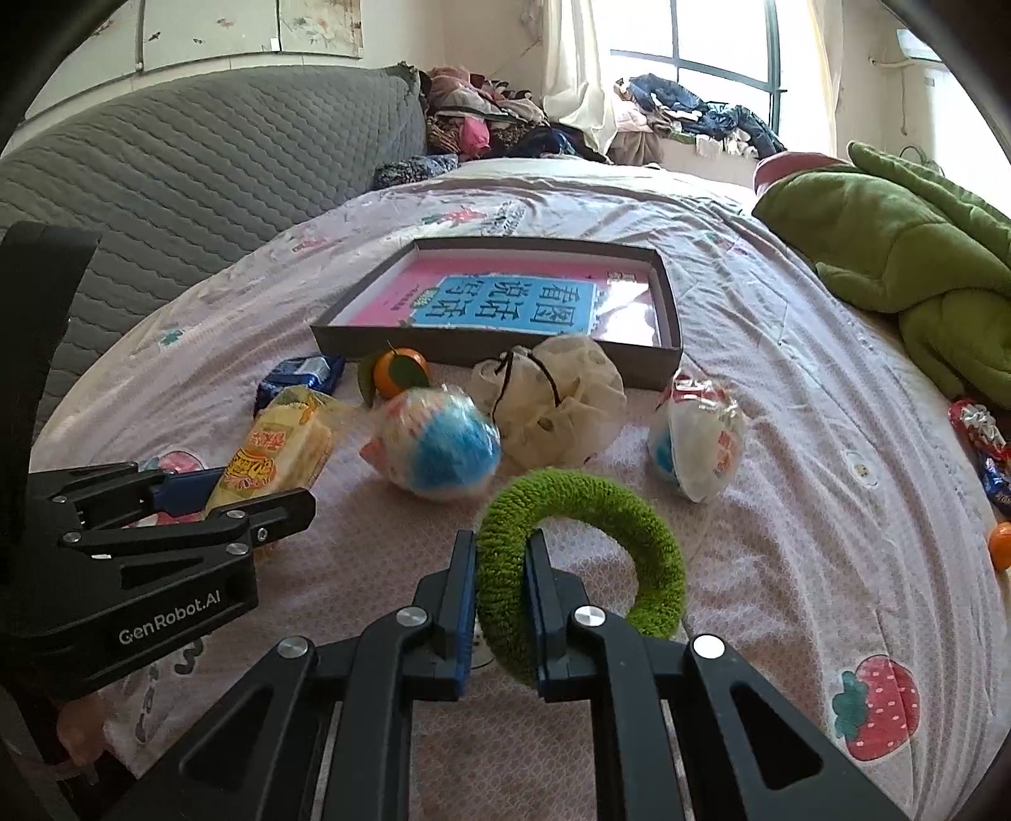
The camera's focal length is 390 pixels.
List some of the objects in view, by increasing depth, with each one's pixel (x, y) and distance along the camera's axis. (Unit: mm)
blue white wrapped ball: [433, 444], 155 mm
cream mesh bag: [562, 401], 196 mm
orange fruit: [387, 384], 246 mm
gray rectangular box: [640, 367], 248 mm
blue snack package: [321, 373], 266 mm
clothes pile: [470, 116], 1358 mm

